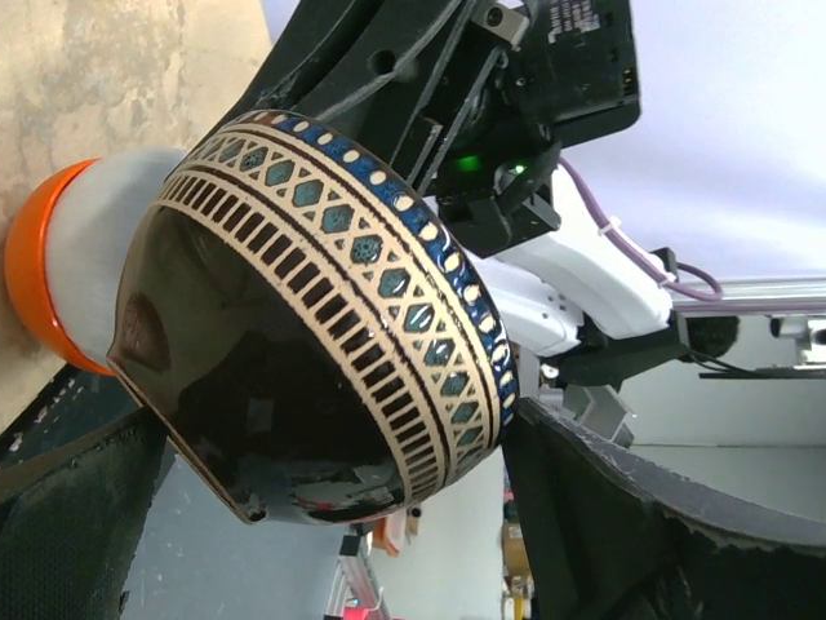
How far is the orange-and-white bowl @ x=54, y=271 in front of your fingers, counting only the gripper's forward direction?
0.092 m.

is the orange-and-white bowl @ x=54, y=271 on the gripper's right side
No.

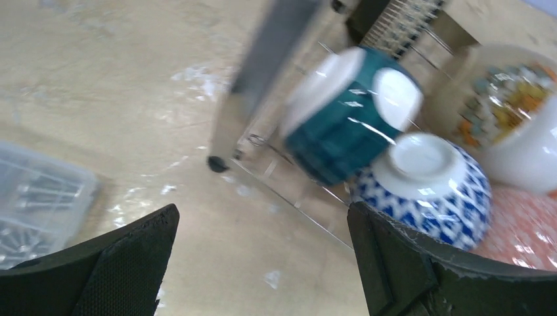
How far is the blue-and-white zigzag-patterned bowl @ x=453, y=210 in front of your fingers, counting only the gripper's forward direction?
0.026 m.

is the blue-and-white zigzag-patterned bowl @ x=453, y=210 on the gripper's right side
Yes.

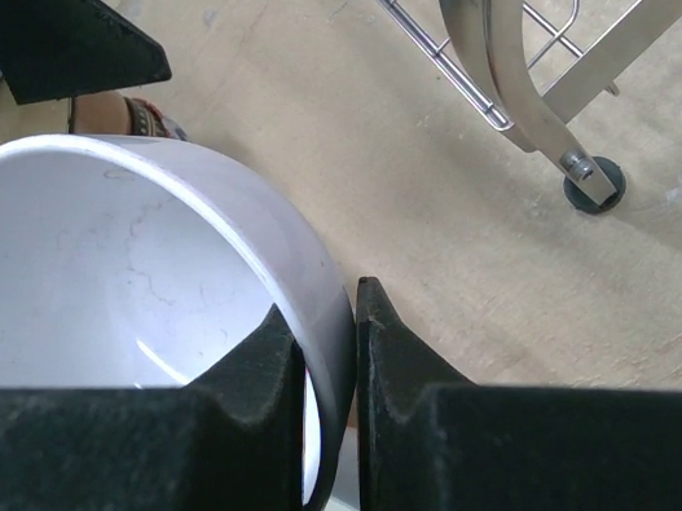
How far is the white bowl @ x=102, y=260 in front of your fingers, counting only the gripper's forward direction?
0.013 m.

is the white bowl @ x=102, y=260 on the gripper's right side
No.

